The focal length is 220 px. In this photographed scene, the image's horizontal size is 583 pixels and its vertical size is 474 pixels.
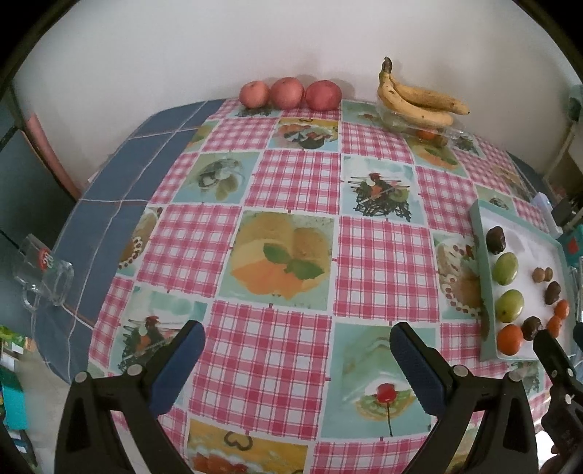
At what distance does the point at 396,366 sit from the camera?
7.19 inches

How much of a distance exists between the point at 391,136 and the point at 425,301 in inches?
12.23

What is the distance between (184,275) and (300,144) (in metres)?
0.266

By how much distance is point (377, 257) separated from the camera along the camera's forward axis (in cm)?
24.0

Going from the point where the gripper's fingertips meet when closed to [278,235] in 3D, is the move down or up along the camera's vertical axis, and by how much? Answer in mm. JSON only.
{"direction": "up", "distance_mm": 59}

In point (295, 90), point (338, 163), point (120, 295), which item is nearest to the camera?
point (120, 295)

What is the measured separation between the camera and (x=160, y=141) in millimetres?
391

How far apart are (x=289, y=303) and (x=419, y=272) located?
5.97 inches

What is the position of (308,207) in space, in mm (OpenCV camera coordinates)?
(17, -62, 276)

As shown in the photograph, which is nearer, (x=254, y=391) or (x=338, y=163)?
(x=254, y=391)

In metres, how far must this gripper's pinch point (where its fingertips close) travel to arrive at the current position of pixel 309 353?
0.085

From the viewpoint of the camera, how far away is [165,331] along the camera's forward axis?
203mm

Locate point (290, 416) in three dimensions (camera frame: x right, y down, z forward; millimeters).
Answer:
(-5, 141, 162)

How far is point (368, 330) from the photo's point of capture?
203mm

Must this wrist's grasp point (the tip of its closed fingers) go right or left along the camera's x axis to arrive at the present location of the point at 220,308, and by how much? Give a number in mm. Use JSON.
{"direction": "left", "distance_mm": 77}

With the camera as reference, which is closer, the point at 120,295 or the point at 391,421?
the point at 391,421

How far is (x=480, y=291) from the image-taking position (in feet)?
0.693

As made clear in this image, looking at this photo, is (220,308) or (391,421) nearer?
(391,421)

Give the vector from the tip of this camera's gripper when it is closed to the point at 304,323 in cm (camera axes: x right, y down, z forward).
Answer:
(0.9, 3.0, 7.8)

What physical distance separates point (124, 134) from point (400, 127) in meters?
0.900

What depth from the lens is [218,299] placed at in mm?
222

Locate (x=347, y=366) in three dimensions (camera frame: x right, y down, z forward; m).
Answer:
(0.048, 0.101, 0.186)

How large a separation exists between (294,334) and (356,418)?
0.102 m

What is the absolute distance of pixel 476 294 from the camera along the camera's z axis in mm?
211

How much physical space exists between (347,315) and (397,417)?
0.389ft

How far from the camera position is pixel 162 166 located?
1.116 feet

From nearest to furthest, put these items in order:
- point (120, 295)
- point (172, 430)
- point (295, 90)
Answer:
point (172, 430) → point (120, 295) → point (295, 90)
